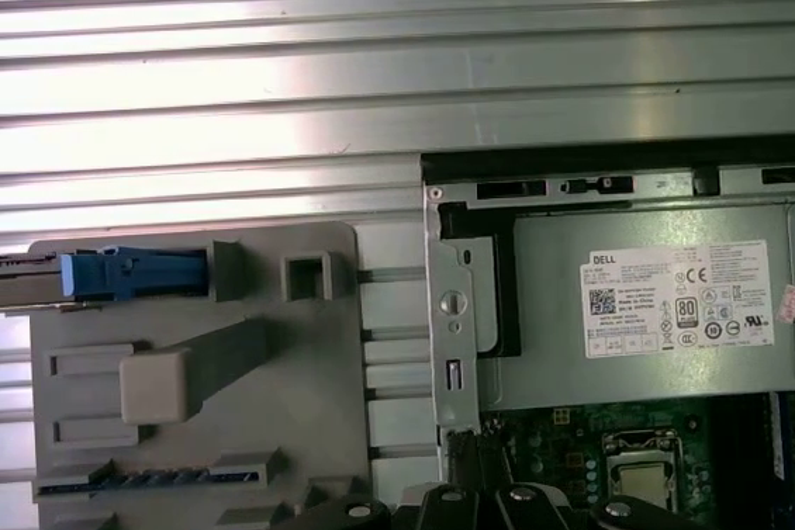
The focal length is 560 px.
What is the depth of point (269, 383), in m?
0.368
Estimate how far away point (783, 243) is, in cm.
22.3
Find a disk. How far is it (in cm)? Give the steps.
Pixel: (134, 274)
Opposite edges: (132, 248), (136, 299)
Apparent span = √((136 − 132)² + (299 − 248)²) = 51 px
Real span ≈ 2.4 cm
Depth = focal length × real span ÷ apparent span = 560 × 2.4 ÷ 51 = 26.4 cm
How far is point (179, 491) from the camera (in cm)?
36.1
